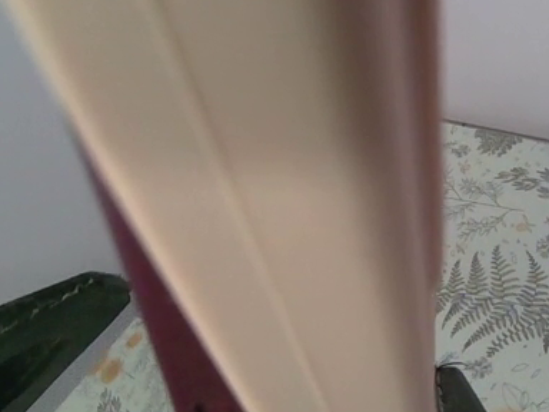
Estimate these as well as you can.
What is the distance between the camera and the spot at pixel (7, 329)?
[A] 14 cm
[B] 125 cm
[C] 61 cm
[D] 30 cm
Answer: [A]
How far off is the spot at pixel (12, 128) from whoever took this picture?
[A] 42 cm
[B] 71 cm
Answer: [B]
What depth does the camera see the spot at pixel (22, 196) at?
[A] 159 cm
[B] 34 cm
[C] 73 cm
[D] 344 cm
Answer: [C]
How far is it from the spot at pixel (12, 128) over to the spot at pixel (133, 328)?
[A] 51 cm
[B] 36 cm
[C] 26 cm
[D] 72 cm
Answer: [C]
